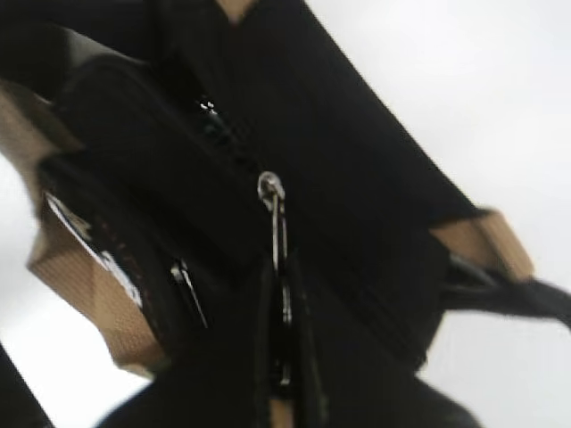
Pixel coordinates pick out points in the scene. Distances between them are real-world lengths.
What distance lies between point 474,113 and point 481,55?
0.05 meters

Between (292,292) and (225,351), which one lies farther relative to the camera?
(292,292)

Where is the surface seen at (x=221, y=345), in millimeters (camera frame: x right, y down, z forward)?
(-11, 26, 76)

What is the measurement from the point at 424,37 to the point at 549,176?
15.4cm

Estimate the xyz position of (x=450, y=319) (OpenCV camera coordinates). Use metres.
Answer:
(0.123, 0.093, 0.334)

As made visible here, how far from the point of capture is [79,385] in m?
0.29

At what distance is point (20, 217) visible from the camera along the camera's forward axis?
29.4 centimetres

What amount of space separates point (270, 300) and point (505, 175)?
0.32 meters

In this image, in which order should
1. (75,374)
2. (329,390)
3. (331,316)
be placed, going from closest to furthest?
(329,390), (331,316), (75,374)

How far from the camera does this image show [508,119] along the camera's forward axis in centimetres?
36.4

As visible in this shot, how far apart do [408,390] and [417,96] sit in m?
0.32

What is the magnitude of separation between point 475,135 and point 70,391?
13.73 inches

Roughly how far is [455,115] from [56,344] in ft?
1.10

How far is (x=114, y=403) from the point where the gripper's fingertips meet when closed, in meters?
0.23

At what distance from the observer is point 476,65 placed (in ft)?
1.19

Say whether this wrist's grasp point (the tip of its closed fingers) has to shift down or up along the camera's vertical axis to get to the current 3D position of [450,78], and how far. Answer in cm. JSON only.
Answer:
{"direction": "up", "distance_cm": 12.3}

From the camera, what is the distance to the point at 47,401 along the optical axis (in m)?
0.28

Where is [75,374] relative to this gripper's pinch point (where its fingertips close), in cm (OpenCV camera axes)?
(-13.6, 8.9, 16.5)

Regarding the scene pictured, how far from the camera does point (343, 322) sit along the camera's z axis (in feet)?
0.28

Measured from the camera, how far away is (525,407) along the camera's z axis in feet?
1.10

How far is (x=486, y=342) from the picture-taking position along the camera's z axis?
33.7 centimetres

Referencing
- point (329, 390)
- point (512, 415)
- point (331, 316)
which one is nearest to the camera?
point (329, 390)

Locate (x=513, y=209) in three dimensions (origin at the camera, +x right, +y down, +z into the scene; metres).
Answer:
(0.182, 0.009, 0.355)

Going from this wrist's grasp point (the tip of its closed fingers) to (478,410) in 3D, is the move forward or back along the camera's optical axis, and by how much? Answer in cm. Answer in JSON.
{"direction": "forward", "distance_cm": 20.8}

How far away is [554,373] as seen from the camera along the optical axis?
343 millimetres

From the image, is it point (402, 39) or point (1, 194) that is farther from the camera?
point (402, 39)

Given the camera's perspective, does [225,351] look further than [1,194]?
No
